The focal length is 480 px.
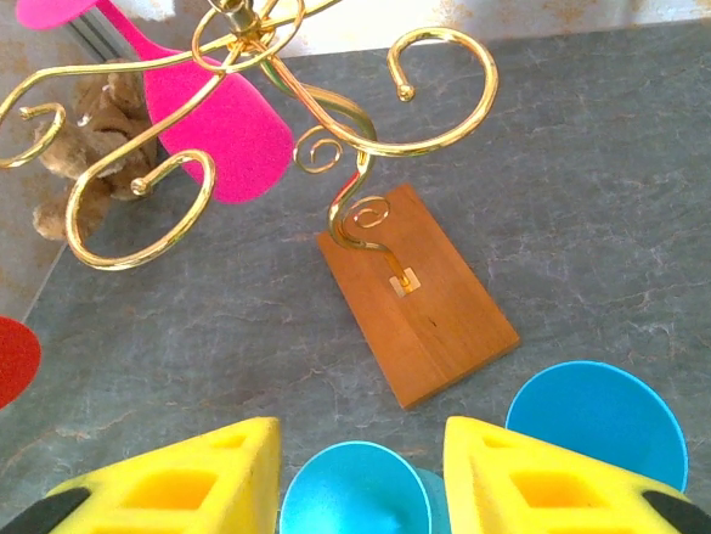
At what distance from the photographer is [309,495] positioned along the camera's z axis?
0.281 meters

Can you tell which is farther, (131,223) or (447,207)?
(131,223)

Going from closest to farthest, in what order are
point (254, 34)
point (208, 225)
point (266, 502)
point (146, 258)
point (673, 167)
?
point (266, 502), point (146, 258), point (254, 34), point (673, 167), point (208, 225)

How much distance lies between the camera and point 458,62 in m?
0.609

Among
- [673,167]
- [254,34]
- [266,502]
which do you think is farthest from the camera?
[673,167]

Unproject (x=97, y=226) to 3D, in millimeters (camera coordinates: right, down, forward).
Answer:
(-337, -53, 622)

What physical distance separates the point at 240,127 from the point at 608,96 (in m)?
0.415

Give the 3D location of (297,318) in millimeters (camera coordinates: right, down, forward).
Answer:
(-63, 55, 514)

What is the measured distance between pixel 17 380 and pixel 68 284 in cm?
40.8

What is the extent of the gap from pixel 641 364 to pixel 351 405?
0.834ft

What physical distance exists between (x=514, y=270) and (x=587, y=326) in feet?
0.273

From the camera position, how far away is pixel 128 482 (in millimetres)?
67

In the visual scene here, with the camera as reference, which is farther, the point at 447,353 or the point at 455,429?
the point at 447,353

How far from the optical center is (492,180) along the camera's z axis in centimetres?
51.3

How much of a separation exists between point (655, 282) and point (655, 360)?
71 millimetres

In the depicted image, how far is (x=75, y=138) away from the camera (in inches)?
20.77

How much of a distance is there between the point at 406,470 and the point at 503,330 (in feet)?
0.640

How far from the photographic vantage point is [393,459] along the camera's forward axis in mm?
267

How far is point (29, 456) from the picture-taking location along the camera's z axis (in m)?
0.545

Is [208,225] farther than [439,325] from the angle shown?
Yes

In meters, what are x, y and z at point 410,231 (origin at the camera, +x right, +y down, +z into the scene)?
(0.057, -0.037, 0.493)

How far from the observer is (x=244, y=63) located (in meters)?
0.203

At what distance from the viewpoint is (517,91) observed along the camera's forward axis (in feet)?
1.831
